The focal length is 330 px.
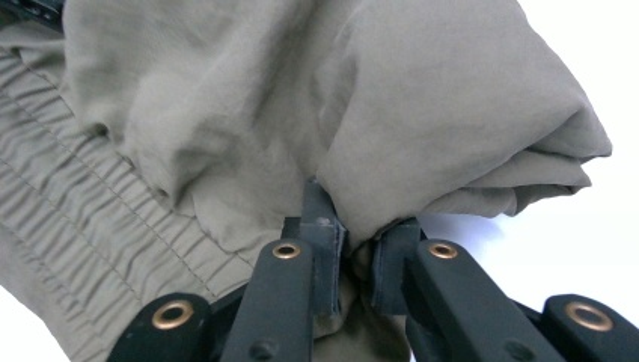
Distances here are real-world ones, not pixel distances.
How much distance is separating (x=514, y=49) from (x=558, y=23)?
158 mm

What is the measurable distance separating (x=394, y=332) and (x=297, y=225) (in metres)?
0.043

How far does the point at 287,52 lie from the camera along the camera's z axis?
0.100 meters

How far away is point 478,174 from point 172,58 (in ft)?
0.420

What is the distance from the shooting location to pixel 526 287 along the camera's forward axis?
133 millimetres

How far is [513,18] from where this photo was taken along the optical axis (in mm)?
73

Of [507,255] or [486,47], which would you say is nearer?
[486,47]

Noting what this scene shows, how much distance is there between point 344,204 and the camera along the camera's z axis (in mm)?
81

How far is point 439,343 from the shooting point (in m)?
0.064

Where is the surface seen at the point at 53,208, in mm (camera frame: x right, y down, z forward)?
(-119, 13, 146)

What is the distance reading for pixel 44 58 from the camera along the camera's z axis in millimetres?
176

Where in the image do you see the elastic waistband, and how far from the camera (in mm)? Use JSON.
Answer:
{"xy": [82, 219], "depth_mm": 141}

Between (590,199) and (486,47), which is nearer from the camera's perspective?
(486,47)

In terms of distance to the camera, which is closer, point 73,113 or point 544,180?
point 544,180

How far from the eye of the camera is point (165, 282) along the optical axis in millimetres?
119

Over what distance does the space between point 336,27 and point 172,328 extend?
83mm

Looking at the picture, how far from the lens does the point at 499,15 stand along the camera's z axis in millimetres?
73

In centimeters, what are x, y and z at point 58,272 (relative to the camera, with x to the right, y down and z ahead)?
(-10.2, 3.6, 12.6)

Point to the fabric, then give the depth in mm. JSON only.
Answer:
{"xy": [357, 227], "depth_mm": 80}
